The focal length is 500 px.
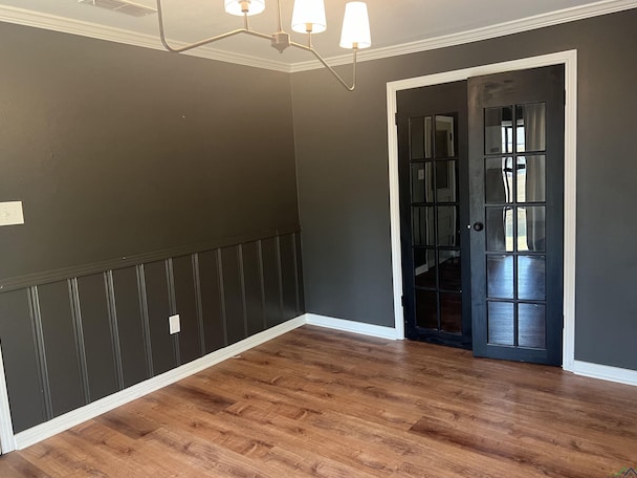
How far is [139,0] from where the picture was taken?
2.60m

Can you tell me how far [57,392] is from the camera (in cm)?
294

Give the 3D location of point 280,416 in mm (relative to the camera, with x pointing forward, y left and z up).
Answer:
(3025, 231, -1073)

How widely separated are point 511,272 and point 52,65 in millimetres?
3234

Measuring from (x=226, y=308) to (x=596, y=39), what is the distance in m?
3.17

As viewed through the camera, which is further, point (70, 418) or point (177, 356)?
point (177, 356)

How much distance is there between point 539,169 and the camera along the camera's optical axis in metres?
3.38

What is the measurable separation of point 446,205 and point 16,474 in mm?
3180

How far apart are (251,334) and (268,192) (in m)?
1.22

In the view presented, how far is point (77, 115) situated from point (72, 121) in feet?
0.14

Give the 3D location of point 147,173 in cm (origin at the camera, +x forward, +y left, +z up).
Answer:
(336, 115, 44)

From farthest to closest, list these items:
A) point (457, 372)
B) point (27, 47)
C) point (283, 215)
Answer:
point (283, 215) → point (457, 372) → point (27, 47)

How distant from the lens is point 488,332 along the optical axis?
12.1 feet

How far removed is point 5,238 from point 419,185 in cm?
281

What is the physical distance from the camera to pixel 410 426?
2830mm

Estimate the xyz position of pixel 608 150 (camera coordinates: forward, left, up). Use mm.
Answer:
(3132, -1824, 557)

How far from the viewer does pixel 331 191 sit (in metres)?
4.43

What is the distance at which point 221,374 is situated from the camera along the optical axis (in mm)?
3682

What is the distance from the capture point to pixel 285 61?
425 cm

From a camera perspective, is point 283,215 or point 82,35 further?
point 283,215

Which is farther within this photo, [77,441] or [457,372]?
[457,372]

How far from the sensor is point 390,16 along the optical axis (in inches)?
120

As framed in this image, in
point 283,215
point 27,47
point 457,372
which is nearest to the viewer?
point 27,47
